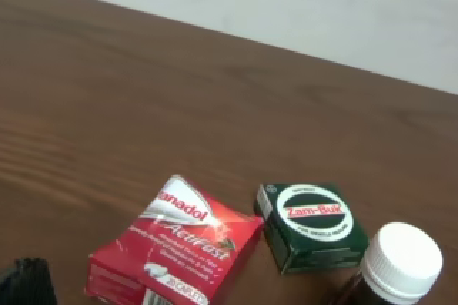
on the wrist cam picture how far up or down is the dark bottle from where the fingers aim
Just 8.2 cm down.
Out of the small green tin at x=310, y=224 and the red packet, which is closer to the end effector?
closer: the red packet
How far is the dark bottle displaced sideways from the gripper fingers?
My estimate is 5.1 cm right.
Along the gripper's pointing direction, how far is the fingertip plane from the dark bottle?
It's 7.1 cm.
